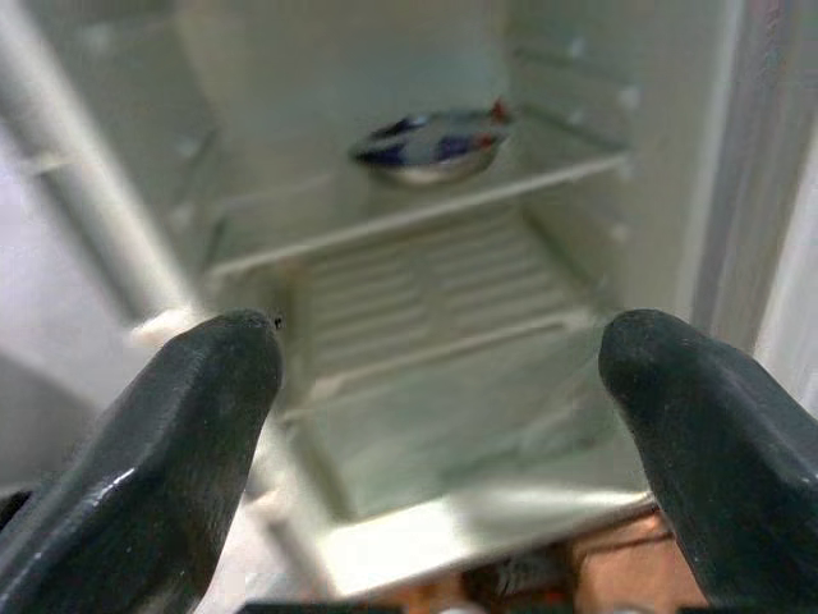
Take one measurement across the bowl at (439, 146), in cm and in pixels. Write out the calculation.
Actual size ≈ 14.8 cm
Endpoints: (353, 160), (509, 135)
Size in pixels = √((509 - 353)² + (160 - 135)²) = 158 px
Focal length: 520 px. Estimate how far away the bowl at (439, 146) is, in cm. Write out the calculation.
Depth = focal length · actual size / size in pixels = 520 · 14.8 / 158 = 48.7 cm
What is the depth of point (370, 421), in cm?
56.1
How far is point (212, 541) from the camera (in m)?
0.075
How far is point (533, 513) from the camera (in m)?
0.634
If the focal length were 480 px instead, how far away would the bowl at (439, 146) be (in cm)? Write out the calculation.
Depth = focal length · actual size / size in pixels = 480 · 14.8 / 158 = 45.0 cm
